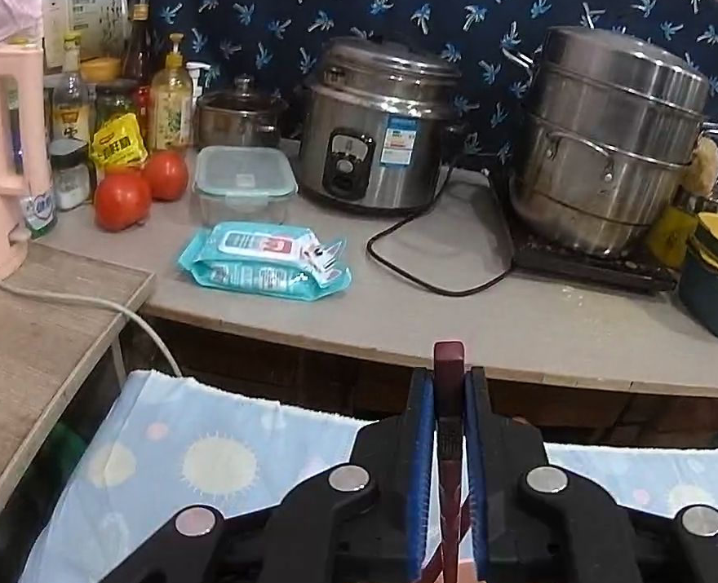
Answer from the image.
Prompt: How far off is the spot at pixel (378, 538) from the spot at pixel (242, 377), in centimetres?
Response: 57.6 cm

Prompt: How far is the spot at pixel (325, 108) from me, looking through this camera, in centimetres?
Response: 72.0 cm

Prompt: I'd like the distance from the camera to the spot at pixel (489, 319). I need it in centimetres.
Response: 60.2 cm

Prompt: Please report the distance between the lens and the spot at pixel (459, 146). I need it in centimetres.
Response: 103.5 cm

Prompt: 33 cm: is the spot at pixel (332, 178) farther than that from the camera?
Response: yes

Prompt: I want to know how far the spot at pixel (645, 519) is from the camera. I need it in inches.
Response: 2.5 in

